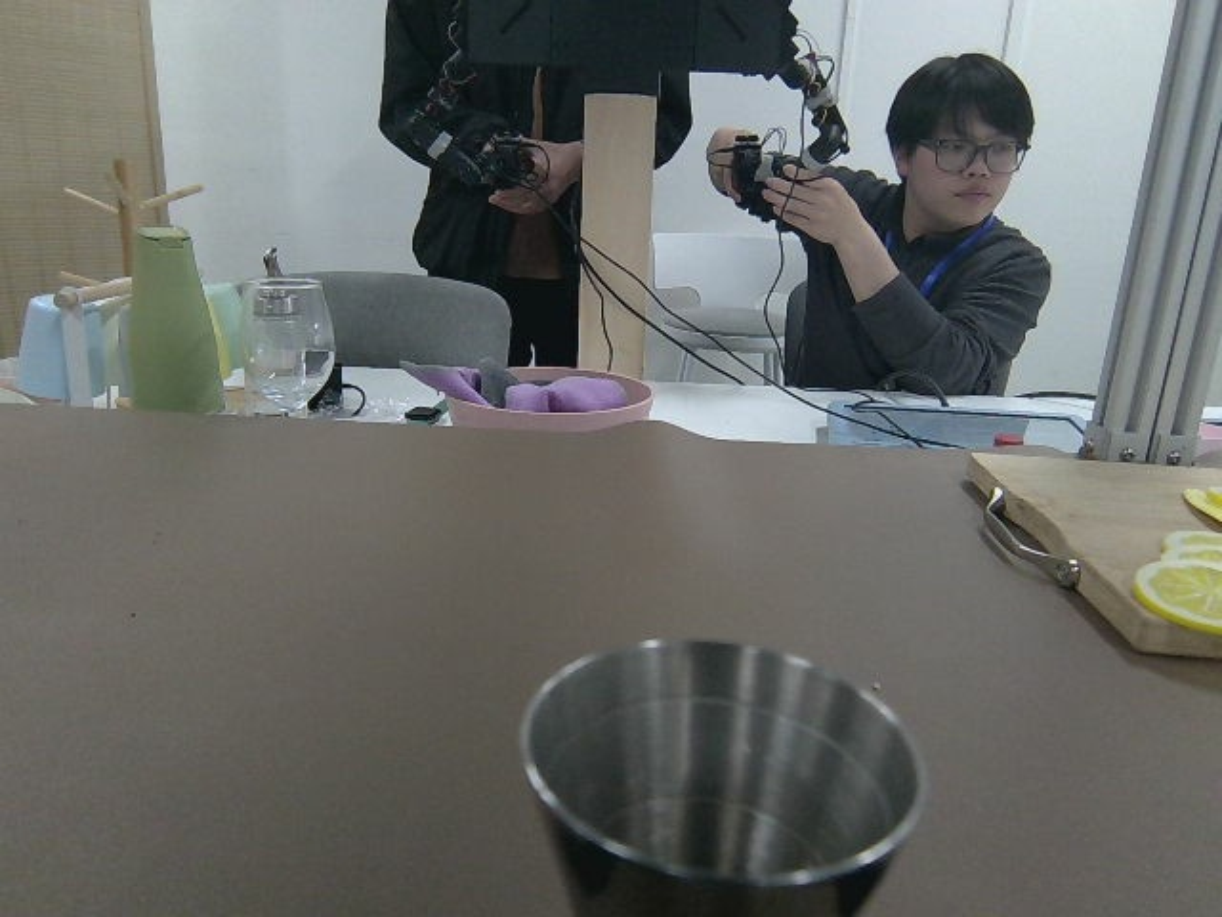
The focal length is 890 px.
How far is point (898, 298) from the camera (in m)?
1.277
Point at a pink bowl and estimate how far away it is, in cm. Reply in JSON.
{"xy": [464, 411], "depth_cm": 76.8}
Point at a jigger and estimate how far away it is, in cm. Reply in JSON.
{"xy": [711, 778], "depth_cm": 12.7}
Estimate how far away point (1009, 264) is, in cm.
135.5
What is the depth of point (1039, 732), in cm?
31.3
